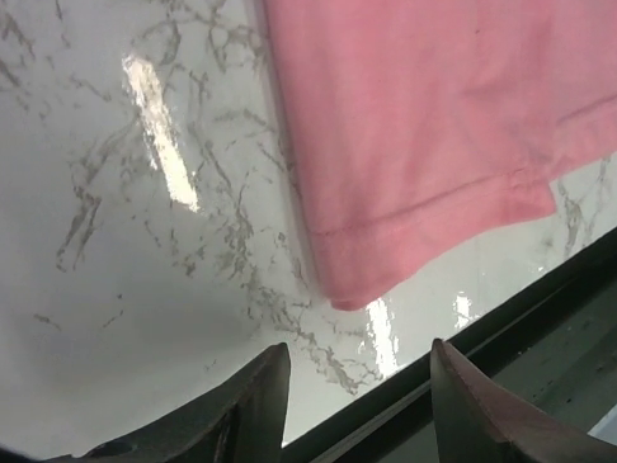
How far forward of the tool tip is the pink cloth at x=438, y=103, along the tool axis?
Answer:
7.3 centimeters.
